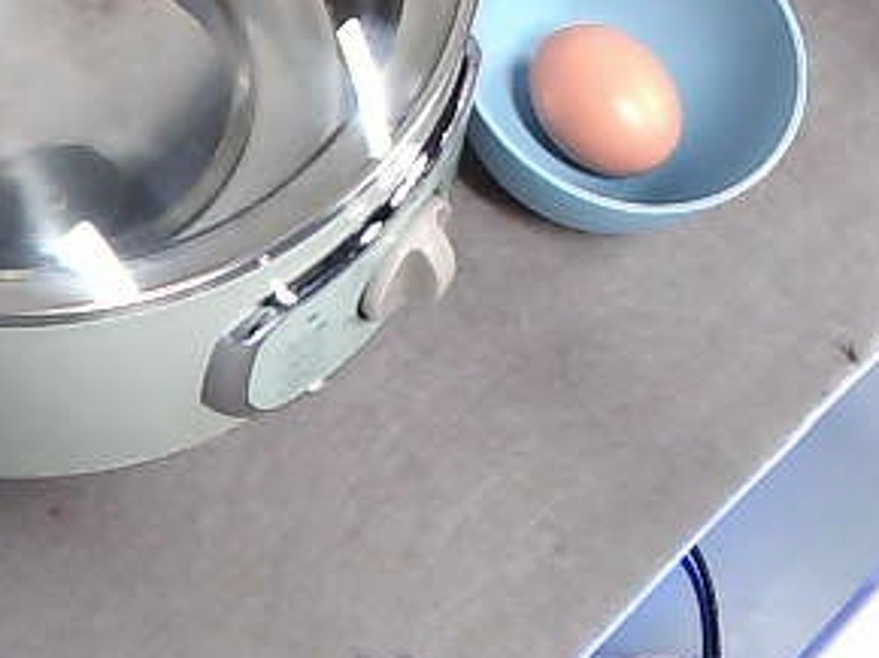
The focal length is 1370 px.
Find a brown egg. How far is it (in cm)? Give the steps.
Location: (607, 101)
Opposite edges: (531, 100), (680, 100)
Apparent size = 680 - 531 = 149 px
Actual size ≈ 5.1 cm
Depth = focal length · actual size / apparent size = 1370 · 5.1 / 149 = 46.9 cm
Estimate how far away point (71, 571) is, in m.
0.42
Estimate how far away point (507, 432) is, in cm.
45.5
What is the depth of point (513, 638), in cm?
43.2
